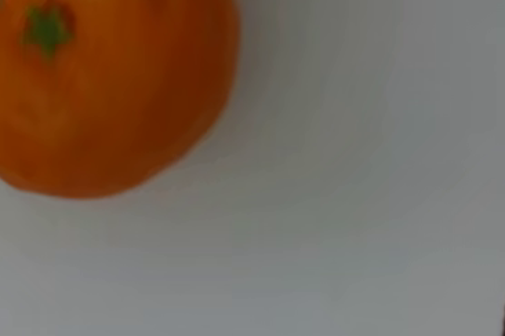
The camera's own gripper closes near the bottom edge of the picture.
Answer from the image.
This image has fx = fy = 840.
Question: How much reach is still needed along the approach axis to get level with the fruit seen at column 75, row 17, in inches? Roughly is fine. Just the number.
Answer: 3

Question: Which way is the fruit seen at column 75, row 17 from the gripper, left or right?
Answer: left

